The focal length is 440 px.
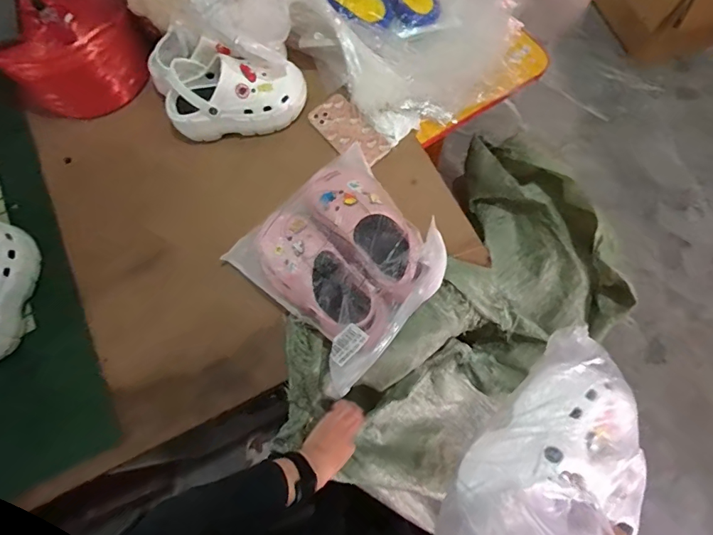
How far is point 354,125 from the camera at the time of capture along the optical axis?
79.9cm

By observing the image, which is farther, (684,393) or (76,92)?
(684,393)

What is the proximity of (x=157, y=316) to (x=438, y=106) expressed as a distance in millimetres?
619

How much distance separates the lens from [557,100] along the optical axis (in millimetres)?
1513

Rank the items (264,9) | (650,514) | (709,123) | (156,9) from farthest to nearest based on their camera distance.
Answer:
1. (709,123)
2. (650,514)
3. (156,9)
4. (264,9)

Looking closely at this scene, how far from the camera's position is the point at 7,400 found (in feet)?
2.312

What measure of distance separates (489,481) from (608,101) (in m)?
1.515

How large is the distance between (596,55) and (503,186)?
1.089m

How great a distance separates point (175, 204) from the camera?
0.784m

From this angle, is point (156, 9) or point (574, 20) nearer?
point (156, 9)

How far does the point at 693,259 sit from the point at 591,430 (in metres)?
1.243

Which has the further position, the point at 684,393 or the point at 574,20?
the point at 574,20

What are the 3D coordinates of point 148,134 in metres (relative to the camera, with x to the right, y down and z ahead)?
(-0.413, -0.265, 0.877)

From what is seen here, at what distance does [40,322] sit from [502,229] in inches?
34.06

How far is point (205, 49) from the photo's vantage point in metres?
0.785

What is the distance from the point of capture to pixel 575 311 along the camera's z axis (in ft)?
2.938

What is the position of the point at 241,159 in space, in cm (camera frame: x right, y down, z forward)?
(-20.7, -19.5, 79.2)

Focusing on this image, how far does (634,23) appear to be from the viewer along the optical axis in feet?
4.920

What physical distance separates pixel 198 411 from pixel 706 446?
131.0 cm

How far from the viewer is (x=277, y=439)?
2.102 feet

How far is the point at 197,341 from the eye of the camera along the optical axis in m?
0.716

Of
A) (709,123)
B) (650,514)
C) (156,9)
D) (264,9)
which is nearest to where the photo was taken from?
(264,9)

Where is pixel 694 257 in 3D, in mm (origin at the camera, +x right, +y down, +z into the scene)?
(1057, -30, 1368)
